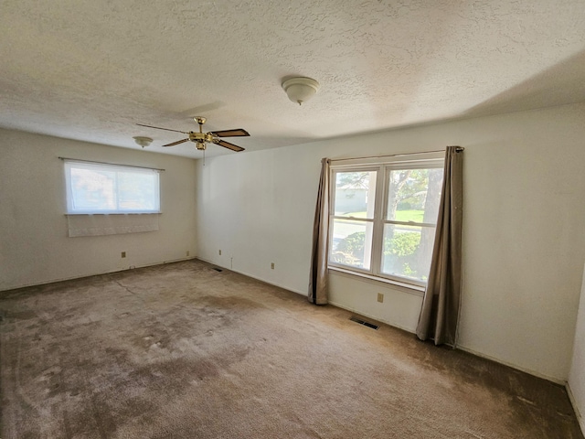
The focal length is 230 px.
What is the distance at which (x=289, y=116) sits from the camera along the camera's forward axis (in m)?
2.52

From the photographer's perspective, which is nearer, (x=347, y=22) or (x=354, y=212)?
(x=347, y=22)

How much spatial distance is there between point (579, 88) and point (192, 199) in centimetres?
607

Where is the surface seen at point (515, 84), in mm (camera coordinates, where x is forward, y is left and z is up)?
(1694, -1613, 973)

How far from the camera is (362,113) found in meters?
2.38

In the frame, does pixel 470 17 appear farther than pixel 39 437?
No

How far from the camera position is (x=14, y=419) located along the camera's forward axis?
5.05ft

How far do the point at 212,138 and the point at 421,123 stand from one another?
229cm

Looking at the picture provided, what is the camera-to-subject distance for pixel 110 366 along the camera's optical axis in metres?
2.06

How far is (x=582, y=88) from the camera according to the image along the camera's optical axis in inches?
66.7

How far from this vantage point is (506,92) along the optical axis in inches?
71.9

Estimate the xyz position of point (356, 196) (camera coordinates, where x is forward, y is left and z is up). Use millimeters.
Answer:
(3316, -898, 329)

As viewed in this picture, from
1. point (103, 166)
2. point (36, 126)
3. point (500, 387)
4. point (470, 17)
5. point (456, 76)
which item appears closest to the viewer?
point (470, 17)

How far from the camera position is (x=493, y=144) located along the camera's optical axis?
7.54ft

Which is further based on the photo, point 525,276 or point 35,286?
point 35,286

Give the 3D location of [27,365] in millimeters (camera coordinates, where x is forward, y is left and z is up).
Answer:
(2016, 2272, -1252)

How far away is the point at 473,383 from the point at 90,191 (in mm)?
5958

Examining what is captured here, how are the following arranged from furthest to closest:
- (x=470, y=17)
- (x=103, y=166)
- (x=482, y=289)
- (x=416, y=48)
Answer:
(x=103, y=166) > (x=482, y=289) > (x=416, y=48) > (x=470, y=17)

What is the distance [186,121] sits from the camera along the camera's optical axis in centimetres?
277

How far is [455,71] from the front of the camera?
157cm

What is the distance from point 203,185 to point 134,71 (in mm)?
3967

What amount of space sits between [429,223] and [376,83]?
173 centimetres

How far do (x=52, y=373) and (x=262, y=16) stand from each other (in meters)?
3.02
